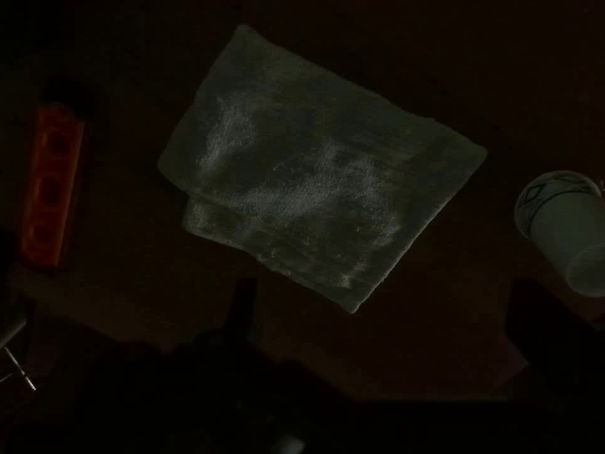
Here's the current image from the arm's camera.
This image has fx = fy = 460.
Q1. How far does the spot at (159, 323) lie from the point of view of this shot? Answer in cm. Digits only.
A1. 55.9

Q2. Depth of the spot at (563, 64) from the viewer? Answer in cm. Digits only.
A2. 36.1

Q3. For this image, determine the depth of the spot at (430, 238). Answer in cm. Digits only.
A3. 45.3

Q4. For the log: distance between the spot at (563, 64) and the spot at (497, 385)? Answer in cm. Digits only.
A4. 36.8

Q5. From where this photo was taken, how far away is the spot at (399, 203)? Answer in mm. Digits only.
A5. 430

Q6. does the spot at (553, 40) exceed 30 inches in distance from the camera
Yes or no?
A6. No.

